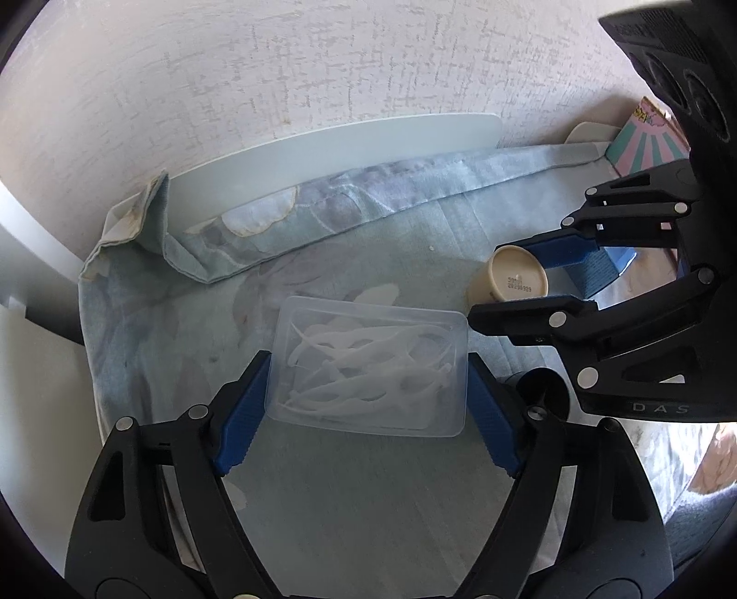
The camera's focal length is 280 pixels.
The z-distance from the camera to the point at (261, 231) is 0.151m.
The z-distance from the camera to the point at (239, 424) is 0.076m.
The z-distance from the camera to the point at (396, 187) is 0.169m.
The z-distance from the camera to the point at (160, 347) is 0.122m.
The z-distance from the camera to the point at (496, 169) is 0.185m.
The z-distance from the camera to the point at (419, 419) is 0.110m.
